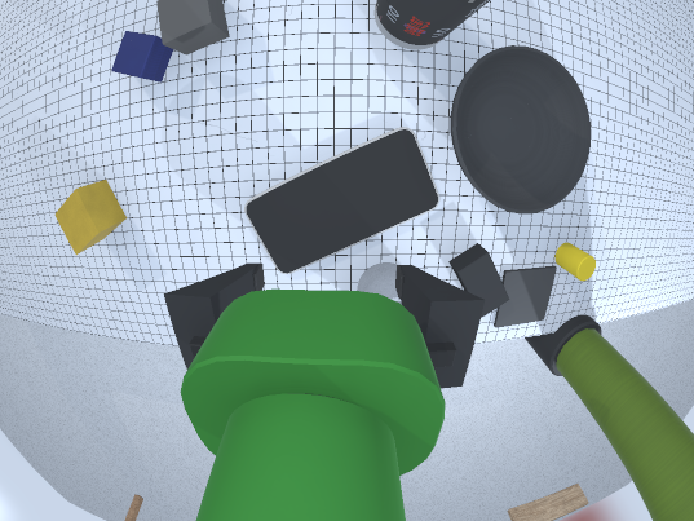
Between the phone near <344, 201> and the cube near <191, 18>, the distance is 19 cm.
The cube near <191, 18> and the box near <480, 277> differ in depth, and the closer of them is the cube.
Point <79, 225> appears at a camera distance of 21 cm.
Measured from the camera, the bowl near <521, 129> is 23 cm away.
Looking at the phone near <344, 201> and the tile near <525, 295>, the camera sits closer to the phone.
